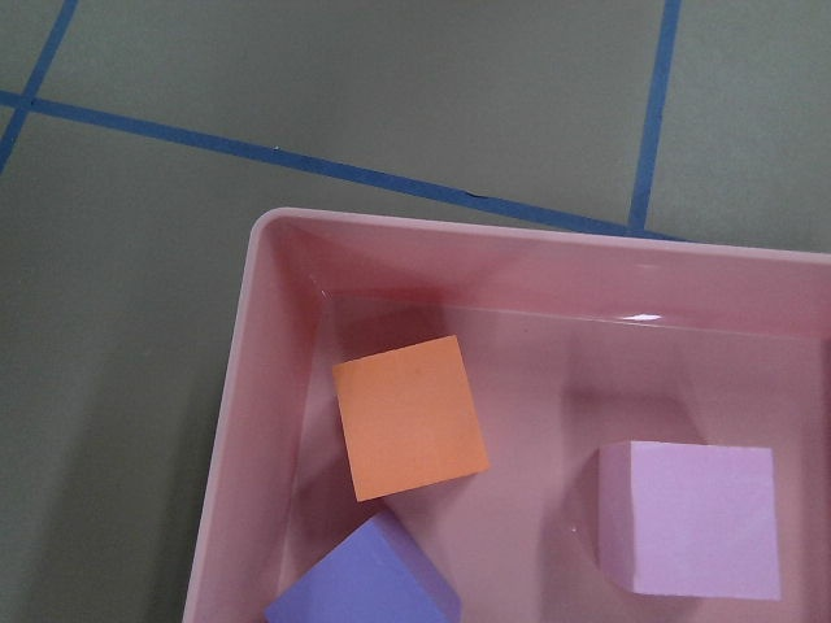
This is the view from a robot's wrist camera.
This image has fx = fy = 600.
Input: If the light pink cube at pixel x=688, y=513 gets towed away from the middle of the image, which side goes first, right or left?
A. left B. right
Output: B
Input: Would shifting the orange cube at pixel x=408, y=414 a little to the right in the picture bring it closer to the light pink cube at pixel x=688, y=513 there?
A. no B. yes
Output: B
